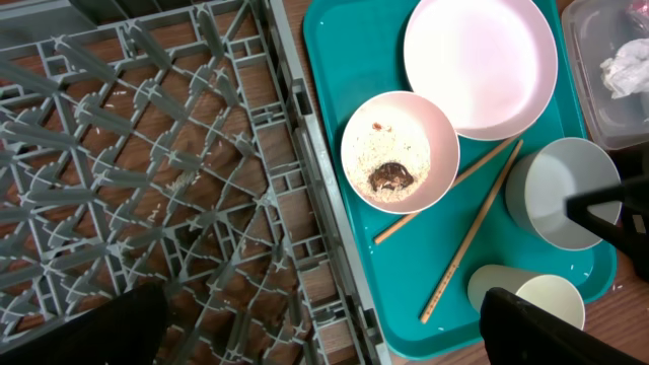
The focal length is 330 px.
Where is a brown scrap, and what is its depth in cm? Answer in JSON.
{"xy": [390, 179], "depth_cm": 34.0}
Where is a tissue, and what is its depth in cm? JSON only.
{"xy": [624, 69], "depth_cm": 39.4}
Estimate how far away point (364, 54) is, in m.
0.37
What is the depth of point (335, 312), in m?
0.35
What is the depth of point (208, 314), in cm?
32.6
